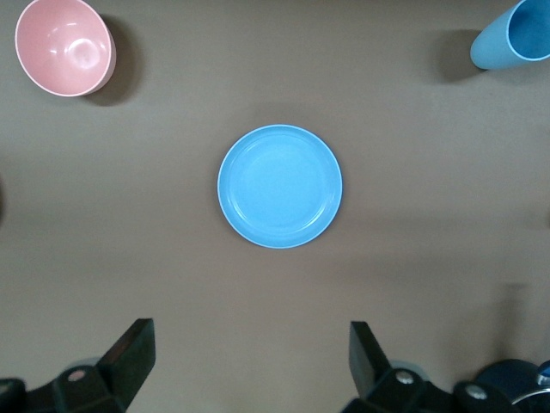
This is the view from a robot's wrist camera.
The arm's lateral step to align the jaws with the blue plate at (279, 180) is 2 cm right.
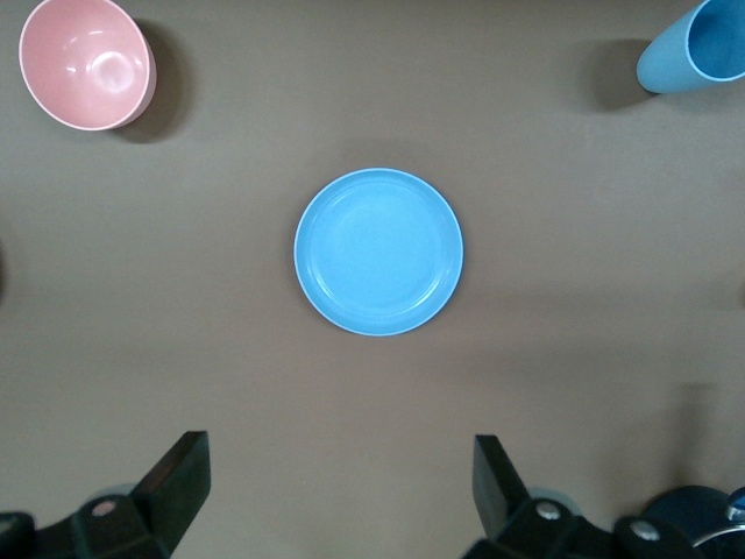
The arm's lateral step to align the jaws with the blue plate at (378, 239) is 2 cm right.
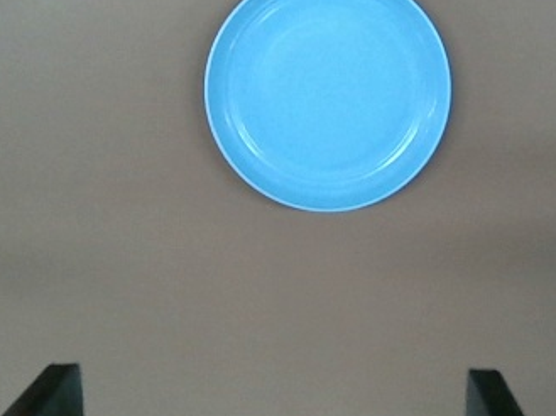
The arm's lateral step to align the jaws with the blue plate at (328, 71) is 2 cm right.
